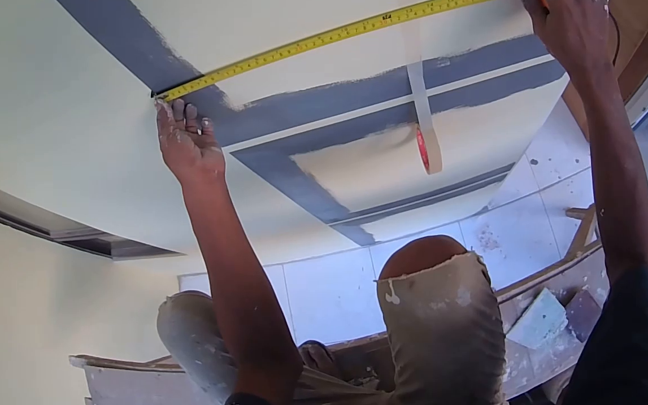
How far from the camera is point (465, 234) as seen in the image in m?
1.66

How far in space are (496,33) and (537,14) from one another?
0.352 feet

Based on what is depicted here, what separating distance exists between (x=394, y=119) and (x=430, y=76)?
0.12m

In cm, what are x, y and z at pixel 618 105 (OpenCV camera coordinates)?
(30.6, -7.2, 25.4)

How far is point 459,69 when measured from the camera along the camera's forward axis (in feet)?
1.49

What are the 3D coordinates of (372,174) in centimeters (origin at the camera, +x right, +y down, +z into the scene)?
(11.5, -6.4, 81.4)

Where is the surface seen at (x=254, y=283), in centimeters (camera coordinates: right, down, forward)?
(-7.9, 9.9, 39.7)

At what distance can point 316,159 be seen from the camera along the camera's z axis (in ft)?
2.22

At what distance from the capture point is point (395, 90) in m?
0.47

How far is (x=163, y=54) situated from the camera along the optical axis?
1.083 feet

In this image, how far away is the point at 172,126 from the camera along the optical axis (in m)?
0.38

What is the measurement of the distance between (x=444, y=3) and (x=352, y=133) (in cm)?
30.8

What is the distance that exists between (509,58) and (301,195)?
0.57 meters

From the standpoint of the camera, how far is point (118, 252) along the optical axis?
4.797 feet

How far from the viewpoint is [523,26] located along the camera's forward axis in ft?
1.24

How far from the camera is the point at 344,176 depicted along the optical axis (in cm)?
79.4
